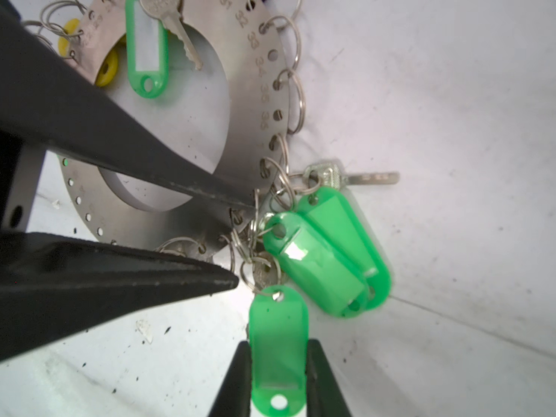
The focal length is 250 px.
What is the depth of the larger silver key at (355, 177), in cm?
9.7
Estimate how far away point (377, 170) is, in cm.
9.7
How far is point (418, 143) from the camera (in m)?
0.092
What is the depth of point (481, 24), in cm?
8.6
